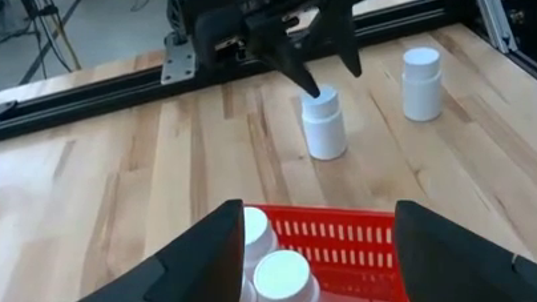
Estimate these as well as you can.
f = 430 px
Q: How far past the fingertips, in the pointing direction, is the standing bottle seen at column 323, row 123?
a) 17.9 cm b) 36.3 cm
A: b)
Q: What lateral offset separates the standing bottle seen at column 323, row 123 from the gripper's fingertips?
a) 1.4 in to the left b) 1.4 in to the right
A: b)
